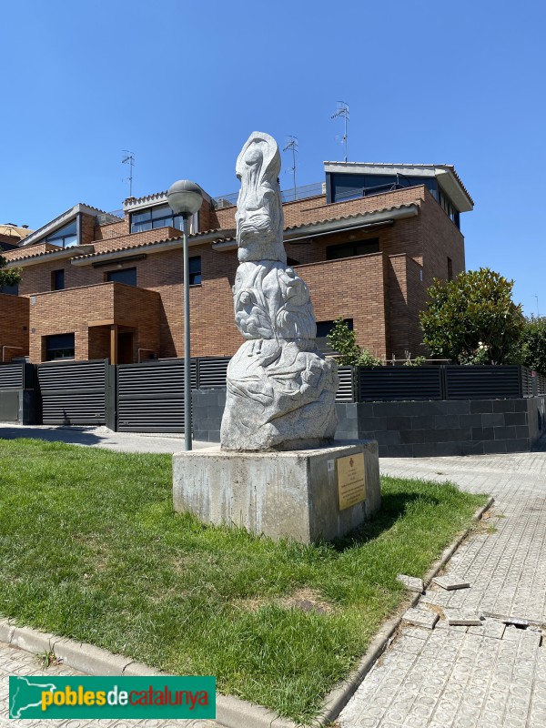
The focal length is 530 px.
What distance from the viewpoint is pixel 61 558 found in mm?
3947

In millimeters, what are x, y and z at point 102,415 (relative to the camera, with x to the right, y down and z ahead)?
(-4881, 1471, 15219)

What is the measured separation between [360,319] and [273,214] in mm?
9964

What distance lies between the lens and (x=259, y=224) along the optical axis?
5.31m

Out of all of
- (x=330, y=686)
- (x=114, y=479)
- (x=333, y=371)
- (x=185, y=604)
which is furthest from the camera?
(x=114, y=479)

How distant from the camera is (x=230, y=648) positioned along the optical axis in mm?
2736

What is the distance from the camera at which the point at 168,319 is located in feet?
66.4

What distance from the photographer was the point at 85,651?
9.24ft

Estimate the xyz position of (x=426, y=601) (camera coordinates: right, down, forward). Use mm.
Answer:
(1045, 1615, 3625)

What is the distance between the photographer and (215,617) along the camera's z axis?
10.3ft

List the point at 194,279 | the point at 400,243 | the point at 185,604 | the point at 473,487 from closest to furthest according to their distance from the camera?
the point at 185,604 < the point at 473,487 < the point at 400,243 < the point at 194,279

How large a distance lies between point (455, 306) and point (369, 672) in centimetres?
1169

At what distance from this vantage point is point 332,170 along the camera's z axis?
63.2 feet

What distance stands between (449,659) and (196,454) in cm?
279

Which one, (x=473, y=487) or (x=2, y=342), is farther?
(x=2, y=342)

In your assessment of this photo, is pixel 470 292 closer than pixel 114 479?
No

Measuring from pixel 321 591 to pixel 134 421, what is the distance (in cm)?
1158

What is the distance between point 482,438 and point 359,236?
332 inches

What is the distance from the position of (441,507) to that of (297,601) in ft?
9.68

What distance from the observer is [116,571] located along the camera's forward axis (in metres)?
3.78

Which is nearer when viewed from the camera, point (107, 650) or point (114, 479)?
point (107, 650)

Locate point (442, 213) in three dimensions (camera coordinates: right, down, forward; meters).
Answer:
(6.00, -5.32, 18.80)

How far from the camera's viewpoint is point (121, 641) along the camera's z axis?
9.44 feet
